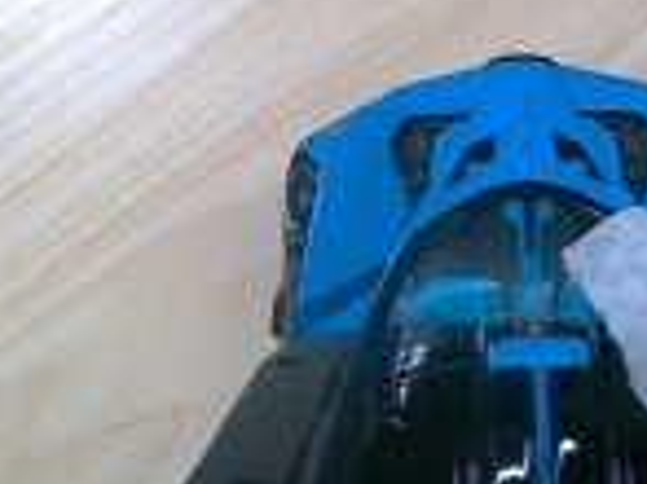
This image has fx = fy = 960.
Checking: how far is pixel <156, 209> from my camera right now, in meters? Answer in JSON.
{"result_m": 0.167}

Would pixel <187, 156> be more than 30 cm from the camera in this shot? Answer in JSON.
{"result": false}

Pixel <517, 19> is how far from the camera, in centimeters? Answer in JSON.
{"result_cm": 17.7}

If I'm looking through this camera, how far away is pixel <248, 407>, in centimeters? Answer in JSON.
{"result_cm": 8.3}

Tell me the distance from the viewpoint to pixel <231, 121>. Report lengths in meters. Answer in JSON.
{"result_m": 0.175}

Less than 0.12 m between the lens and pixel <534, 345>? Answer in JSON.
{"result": true}

